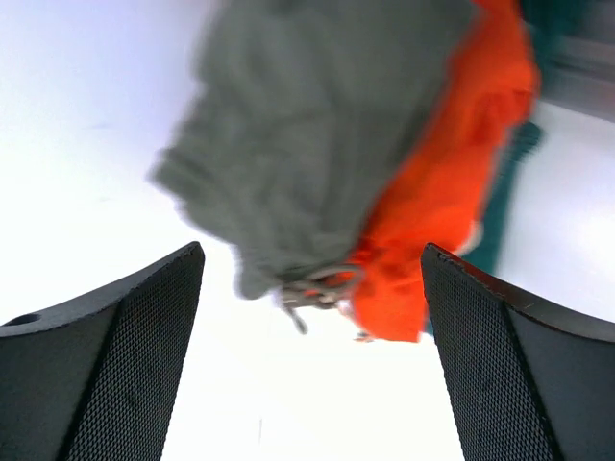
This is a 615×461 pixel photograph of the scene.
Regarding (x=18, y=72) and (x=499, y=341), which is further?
(x=18, y=72)

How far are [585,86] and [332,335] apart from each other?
40.1 centimetres

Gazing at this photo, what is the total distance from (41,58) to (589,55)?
363 mm

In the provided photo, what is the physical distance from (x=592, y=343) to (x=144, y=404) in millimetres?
97

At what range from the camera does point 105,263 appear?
35.9 centimetres

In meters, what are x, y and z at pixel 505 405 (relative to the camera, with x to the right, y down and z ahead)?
(0.045, 0.042, 0.086)

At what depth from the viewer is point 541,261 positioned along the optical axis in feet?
0.93

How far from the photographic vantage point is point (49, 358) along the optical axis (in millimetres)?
63

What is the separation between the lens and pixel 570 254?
10.50 inches

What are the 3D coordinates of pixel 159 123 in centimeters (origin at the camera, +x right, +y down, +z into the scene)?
(-13.3, -8.7, 33.4)

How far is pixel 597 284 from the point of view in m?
0.26

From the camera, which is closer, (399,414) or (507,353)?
(507,353)

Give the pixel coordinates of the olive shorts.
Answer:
(307, 153)

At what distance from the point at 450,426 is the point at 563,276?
8.11 inches

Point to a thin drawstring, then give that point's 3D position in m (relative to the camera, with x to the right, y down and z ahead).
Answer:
[311,283], at (0.000, 0.045, 0.283)

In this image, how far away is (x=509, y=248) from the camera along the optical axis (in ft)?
0.99

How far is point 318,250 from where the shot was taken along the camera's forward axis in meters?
0.26

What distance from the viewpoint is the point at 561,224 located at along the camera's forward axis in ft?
0.88

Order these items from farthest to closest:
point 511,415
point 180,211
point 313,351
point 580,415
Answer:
point 313,351 → point 180,211 → point 511,415 → point 580,415
